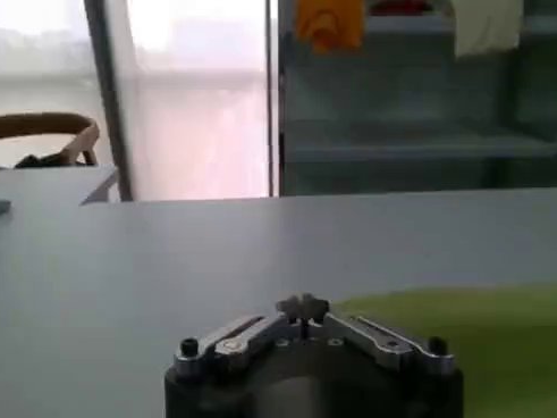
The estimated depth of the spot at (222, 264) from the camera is 0.438 m.
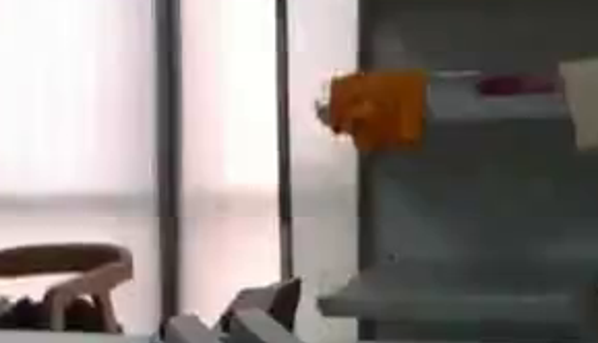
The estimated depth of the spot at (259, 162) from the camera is 2.039 m.
